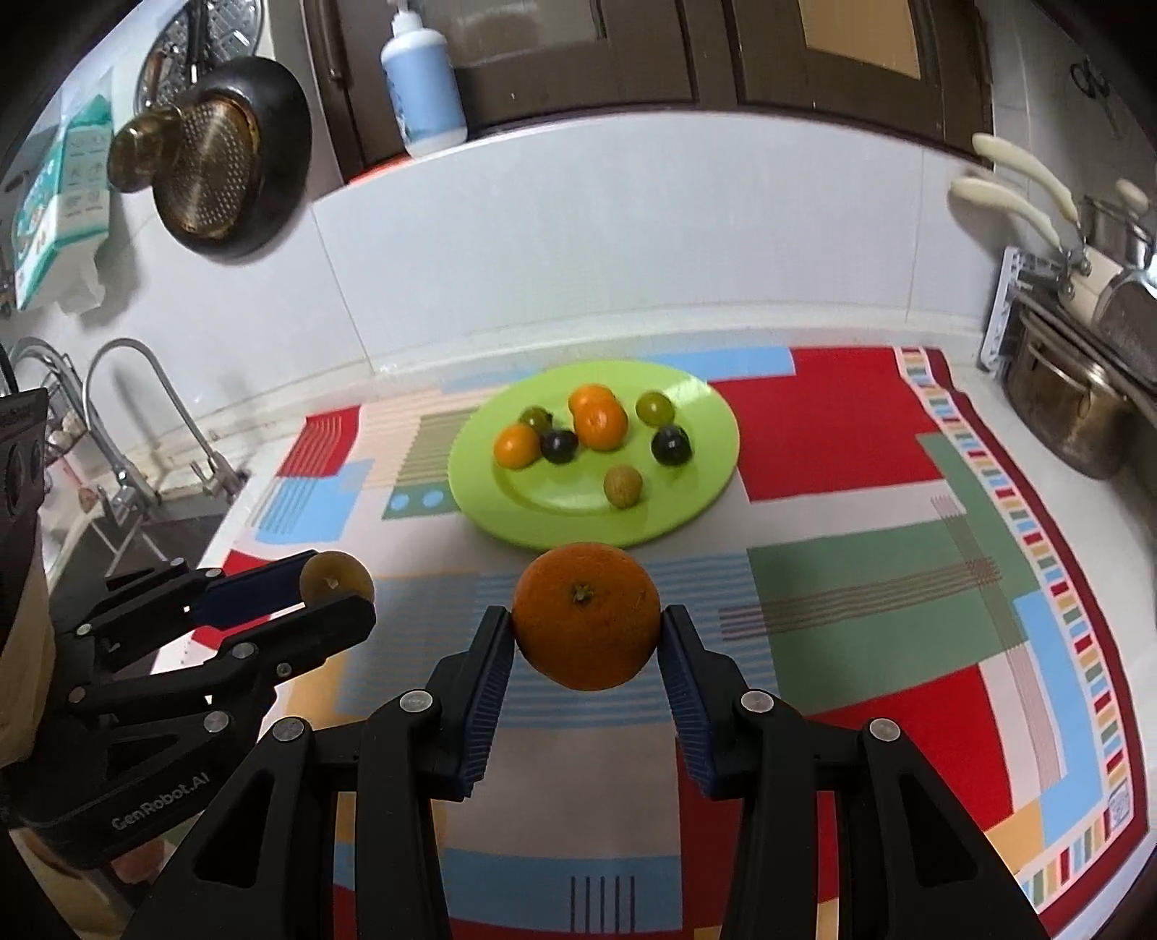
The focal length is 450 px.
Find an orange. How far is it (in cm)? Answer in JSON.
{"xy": [584, 612], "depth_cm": 10.7}
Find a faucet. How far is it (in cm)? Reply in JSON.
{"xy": [223, 478], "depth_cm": 40.4}
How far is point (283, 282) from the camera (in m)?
0.344
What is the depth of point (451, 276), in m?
0.361
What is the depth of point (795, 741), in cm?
6.4
